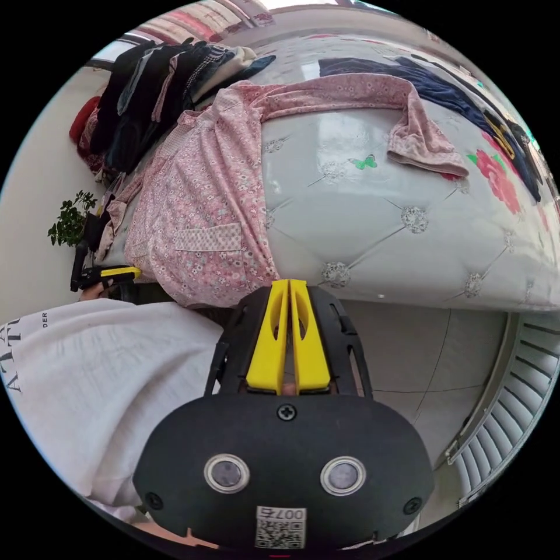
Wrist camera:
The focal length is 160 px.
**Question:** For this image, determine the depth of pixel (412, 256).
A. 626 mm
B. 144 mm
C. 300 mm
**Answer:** B. 144 mm

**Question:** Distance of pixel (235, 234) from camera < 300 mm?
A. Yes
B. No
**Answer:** A. Yes

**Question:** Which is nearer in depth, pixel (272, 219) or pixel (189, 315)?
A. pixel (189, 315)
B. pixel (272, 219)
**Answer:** B. pixel (272, 219)

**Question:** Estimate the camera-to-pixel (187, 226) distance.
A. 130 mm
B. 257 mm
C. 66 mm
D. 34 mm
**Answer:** B. 257 mm

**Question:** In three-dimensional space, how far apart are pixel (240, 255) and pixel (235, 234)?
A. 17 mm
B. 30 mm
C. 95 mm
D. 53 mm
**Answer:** B. 30 mm

